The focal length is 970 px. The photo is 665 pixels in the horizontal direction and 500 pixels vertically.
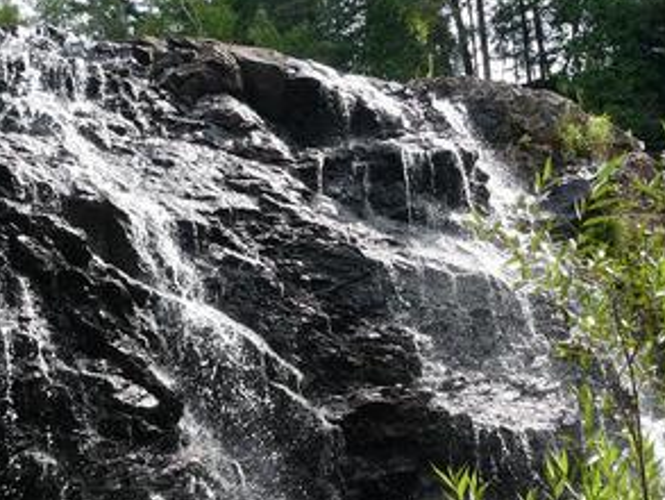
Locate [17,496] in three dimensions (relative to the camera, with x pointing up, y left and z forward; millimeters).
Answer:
(-1860, 2392, 7167)

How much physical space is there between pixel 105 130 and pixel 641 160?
27.1ft

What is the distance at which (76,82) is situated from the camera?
40.3 ft

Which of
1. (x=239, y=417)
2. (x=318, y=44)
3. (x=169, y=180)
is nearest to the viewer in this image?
(x=239, y=417)

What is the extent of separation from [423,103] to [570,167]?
2366 millimetres

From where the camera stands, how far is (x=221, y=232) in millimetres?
10632

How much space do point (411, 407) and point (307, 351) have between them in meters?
1.24

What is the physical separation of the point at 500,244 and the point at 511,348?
7.80 meters

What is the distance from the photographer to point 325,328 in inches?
401

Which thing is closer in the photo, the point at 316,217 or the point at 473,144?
the point at 316,217

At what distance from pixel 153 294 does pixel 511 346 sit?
3.99 metres

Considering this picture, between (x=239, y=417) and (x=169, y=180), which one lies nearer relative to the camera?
(x=239, y=417)

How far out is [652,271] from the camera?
2.74 metres

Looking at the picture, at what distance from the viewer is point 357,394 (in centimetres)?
961

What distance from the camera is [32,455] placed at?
290 inches

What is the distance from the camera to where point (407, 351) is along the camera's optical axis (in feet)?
33.3

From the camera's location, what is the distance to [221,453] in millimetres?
8352

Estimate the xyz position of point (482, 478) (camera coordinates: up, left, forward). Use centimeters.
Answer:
(-221, -145, 926)

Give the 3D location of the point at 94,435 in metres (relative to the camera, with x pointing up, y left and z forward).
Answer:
(-1.50, 1.93, 7.73)

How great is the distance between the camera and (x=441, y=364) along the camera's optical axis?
402 inches

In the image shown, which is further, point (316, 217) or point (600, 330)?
point (316, 217)

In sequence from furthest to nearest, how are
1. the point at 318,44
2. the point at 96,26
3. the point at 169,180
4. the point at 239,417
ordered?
the point at 96,26, the point at 318,44, the point at 169,180, the point at 239,417

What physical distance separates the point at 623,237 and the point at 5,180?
7350mm
